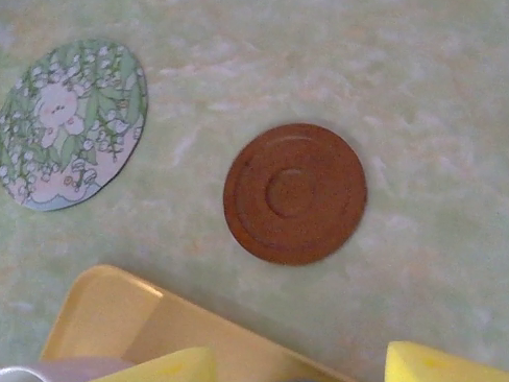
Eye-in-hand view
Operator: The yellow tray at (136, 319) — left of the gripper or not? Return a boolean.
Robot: True
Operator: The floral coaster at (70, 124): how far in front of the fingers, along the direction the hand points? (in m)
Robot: Ignoring sideways offset, the floral coaster at (70, 124) is ahead of the fingertips along the tool axis by 0.318 m.
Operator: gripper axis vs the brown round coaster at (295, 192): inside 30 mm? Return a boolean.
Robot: False
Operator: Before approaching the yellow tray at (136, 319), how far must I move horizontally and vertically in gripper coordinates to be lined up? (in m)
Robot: To line the gripper up with the yellow tray at (136, 319) in its own frame, it should move 0.127 m left and 0.146 m down.
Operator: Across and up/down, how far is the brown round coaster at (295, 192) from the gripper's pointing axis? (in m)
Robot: Aligning the claw with the brown round coaster at (295, 192) in the end effector's frame takes 0.001 m left and 0.048 m down.
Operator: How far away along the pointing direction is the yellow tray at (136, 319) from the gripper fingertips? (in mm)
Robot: Along the tool axis, the yellow tray at (136, 319) sits beyond the tool tip by 184 mm.
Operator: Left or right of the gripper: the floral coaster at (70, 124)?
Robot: The side of the gripper that the floral coaster at (70, 124) is on is the left.
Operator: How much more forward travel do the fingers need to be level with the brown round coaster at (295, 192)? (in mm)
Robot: The approach depth from the fingertips to the brown round coaster at (295, 192) is about 213 mm.
